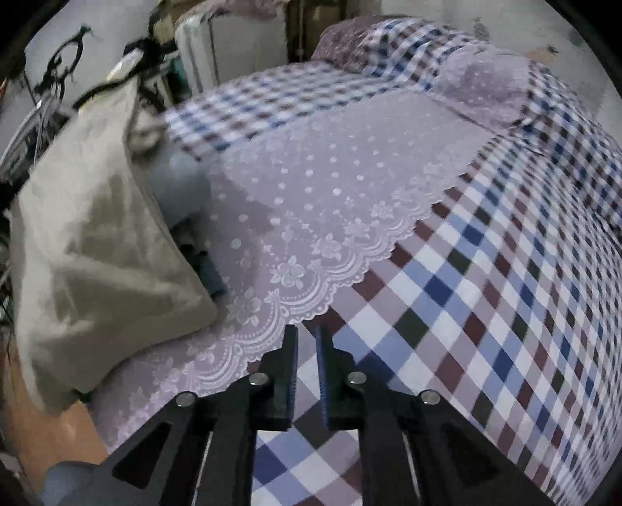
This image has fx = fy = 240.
Query: distance camera point <310, 301>
No need to be exact.
Result: Approximately 16 cm
Query: Which sits further from the lens, point <202, 82> or point <323, 358>?
Result: Point <202, 82>
Query: What is the distance between the camera and point <464, 178>? No need to be exact.
Result: Approximately 24 cm
Query: What distance is there between point <202, 82> and point <205, 232>? No need to be exact.
Result: Approximately 90 cm
Query: Determine the distance from point <310, 301> to point <323, 358>. No need to be exact.
Result: Approximately 7 cm
Query: How long would a straight line from point <464, 178> to point <287, 301> be? No need to be exact.
Result: Approximately 27 cm
Query: Looking at this photo, what's the depth of point <205, 232>? No need to be exact.
Result: Approximately 19 cm
Query: I need to know if point <510, 305> is closer than 8 cm to the camera.
Result: No
